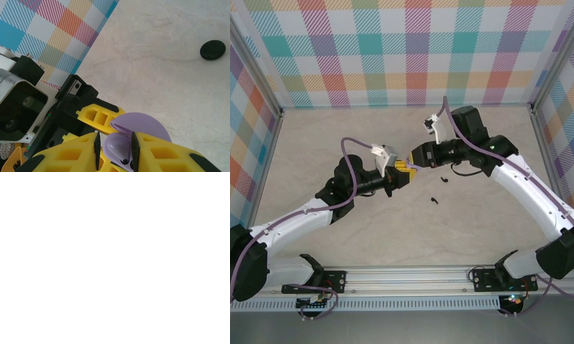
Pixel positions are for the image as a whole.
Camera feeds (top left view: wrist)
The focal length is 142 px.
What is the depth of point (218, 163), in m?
0.27
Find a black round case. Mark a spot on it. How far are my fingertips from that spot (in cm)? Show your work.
Where the fingertips would meet: at (115, 139), depth ≈ 9.3 cm
Black round case: at (212, 49), depth ≈ 32.2 cm
Forward = object depth − fingertip depth = 32.2 − 9.3 = 22.9 cm
Right of the fingertips ≈ 22.8 cm
Down from the fingertips ≈ -11.9 cm
Distance = √(forward² + right² + down²) = √(22.9² + 22.8² + (-11.9)²) = 34.4 cm
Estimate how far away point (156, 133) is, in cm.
9.4
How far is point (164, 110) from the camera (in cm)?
37.1
